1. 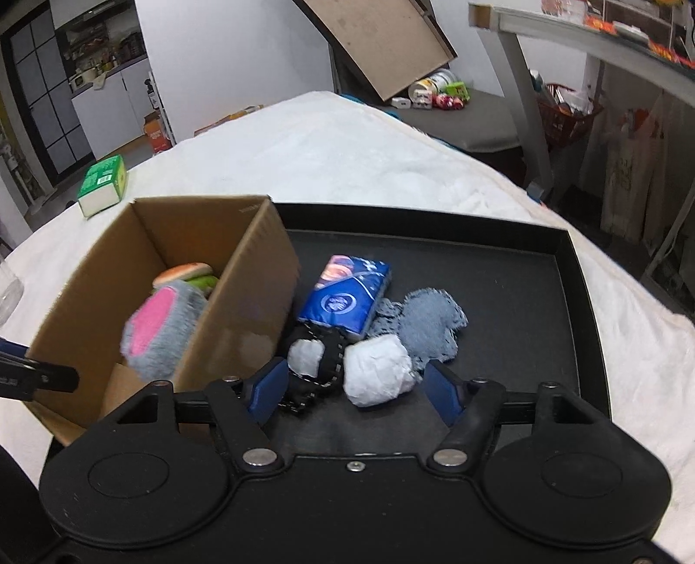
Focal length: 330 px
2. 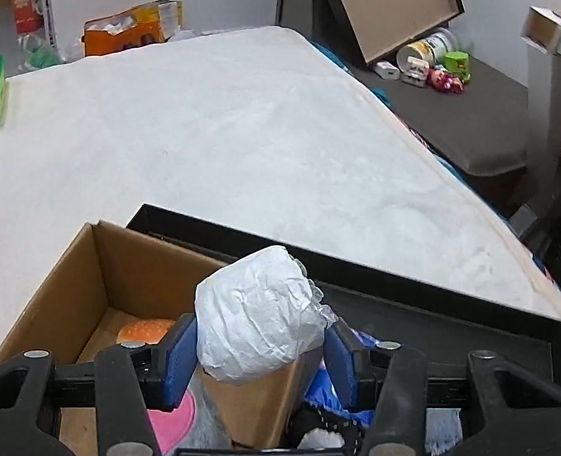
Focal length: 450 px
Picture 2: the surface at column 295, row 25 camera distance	154.5 cm.
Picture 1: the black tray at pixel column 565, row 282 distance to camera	23.0 cm.
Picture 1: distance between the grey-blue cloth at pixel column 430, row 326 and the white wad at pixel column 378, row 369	4.9 cm.
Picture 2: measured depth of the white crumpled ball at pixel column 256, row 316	12.6 cm.
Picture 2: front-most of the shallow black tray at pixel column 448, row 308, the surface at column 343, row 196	The shallow black tray at pixel column 448, row 308.
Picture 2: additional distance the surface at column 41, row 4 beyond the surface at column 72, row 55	24.6 cm.
